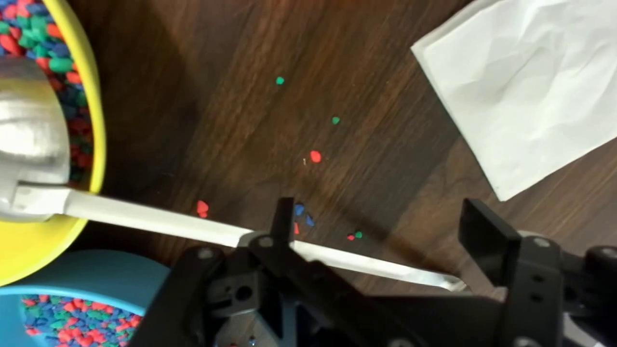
**Tell me the distance from the camera to the square white paper napkin at pixel <530, 87>.**
Around 19.4 centimetres

**is the spot at <307, 187> closer than 10 centimetres to the camera
True or false?**
False

**Quick check: how far is the spot at <592, 214> from the square white paper napkin at pixel <530, 87>?**
Around 11.7 centimetres

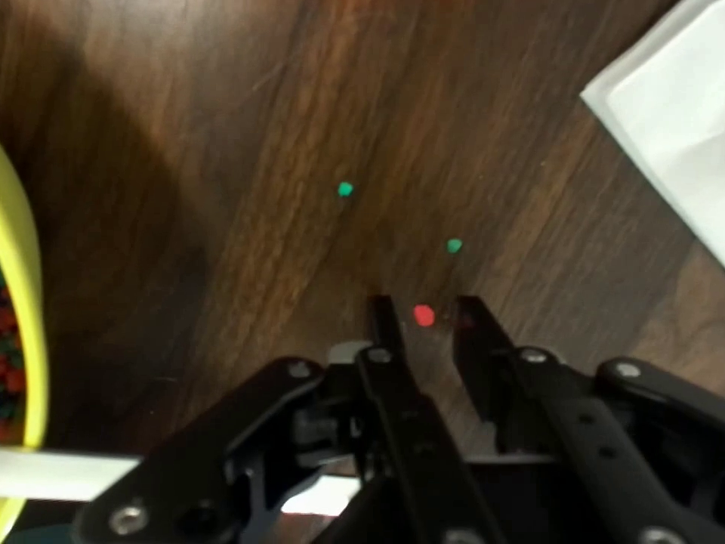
**Tell me the distance from the camera to the spot at <526, 122>.**
Around 16.0 centimetres

**is the red crumb at pixel <424, 315> closer than 40 centimetres to the camera
True or false?**
True

**Quick check: how far is the red crumb at pixel <424, 315> from the spot at <673, 85>?**
Around 9.4 centimetres

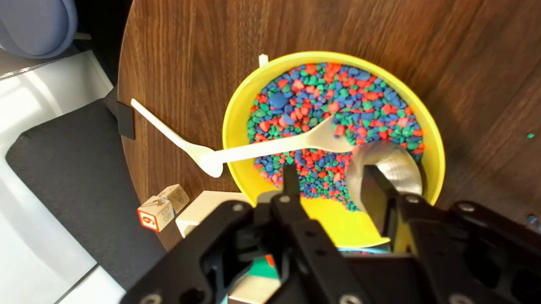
**Tell me the distance from the camera to the pale spoon at pixel <270, 147>.**
Around 25.7 centimetres

**is the metal ladle at pixel <391, 162> closer than 10 centimetres to the camera
True or false?**
False

**Quick check: how far is the pale spoon at pixel <270, 147> from the spot at <56, 152>?**
Around 139.4 centimetres

